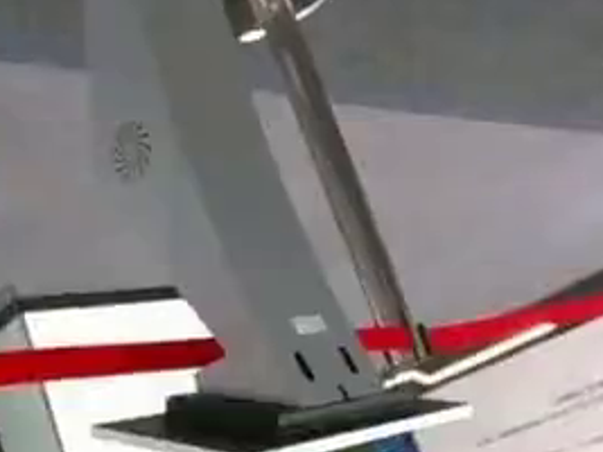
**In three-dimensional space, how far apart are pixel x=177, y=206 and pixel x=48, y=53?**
Around 85.6 cm.

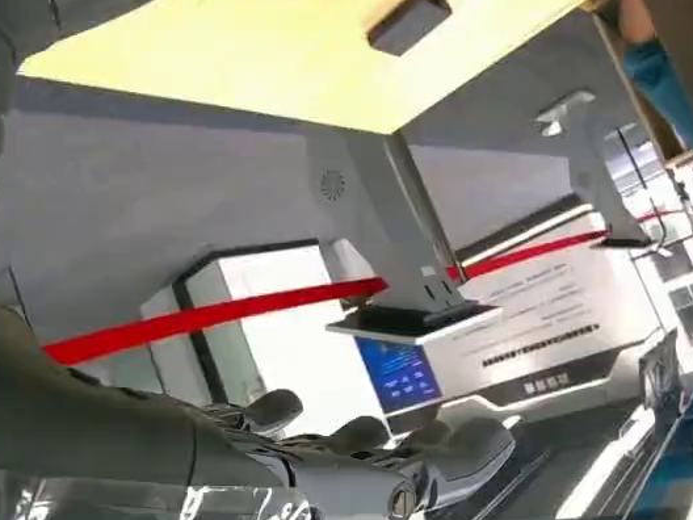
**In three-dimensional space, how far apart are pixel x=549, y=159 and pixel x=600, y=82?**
Around 130.7 cm.

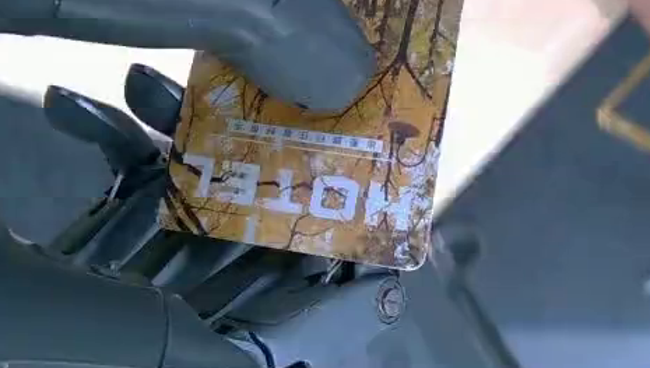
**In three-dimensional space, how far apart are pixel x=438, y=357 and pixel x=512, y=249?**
Around 107.3 cm.

